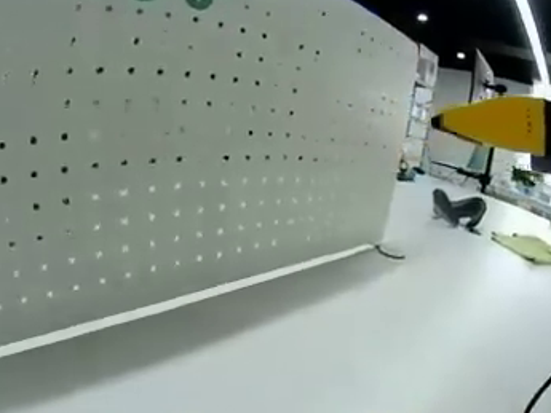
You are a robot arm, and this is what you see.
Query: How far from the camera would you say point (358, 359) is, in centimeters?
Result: 28.0 cm
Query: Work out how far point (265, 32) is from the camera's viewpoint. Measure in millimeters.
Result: 309 mm
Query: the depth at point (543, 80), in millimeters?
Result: 3798 mm
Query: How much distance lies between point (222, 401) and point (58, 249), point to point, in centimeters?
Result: 18.0 cm
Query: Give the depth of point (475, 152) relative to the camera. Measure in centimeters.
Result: 186.8 cm
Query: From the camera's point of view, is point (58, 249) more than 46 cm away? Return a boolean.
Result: False
